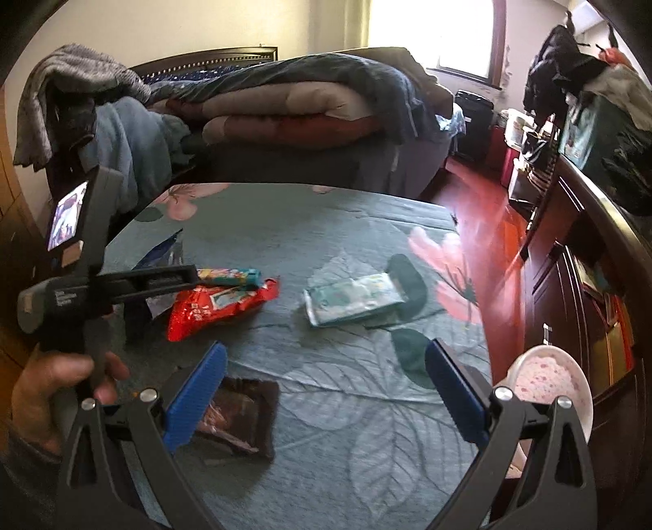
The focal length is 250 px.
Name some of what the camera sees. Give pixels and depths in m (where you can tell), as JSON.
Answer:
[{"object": "quilted bedspread", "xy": [326, 228], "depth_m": 0.324}, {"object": "pink bin", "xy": [554, 386]}, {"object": "glossy red wrapper", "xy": [219, 308], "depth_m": 0.198}, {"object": "teal stick pack", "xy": [231, 277], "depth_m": 0.229}]

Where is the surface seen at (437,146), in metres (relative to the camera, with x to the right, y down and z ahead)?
(0.555, -0.625, 1.064)

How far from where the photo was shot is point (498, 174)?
6.572ft

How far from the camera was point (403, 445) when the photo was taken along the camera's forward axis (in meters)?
0.145

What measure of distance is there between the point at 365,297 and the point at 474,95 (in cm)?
272.1

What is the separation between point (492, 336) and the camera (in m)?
0.774

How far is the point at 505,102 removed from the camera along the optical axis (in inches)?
67.23

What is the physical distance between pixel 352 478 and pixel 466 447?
9.2 centimetres

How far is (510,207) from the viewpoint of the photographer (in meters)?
1.524

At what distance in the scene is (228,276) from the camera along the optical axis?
230mm

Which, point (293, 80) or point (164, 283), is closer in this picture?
point (164, 283)

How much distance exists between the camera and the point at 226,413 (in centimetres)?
13.8

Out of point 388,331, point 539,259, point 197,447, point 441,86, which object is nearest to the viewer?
point 197,447

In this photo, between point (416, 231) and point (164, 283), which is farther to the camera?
point (416, 231)

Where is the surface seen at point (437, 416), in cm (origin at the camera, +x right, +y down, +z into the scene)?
(8.7, 11.5, 16.0)

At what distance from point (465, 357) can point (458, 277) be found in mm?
105

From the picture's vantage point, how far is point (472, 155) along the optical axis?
206.8 centimetres

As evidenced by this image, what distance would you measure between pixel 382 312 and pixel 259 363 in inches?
4.76
